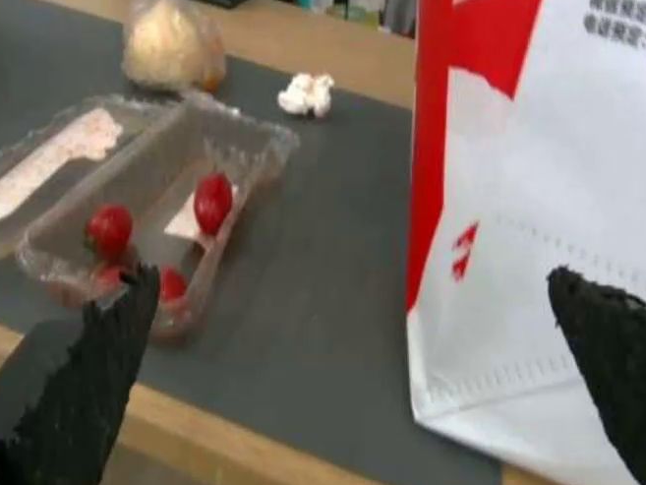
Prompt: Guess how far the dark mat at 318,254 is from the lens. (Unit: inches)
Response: About 13.4 in.

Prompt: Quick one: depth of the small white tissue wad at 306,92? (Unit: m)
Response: Close to 0.488 m.

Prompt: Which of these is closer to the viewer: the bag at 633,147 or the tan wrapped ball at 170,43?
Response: The bag, by the look of it.

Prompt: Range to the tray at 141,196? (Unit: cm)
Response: Approximately 33.5 cm.

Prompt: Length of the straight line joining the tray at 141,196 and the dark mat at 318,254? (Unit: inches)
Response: Close to 5.0 in.

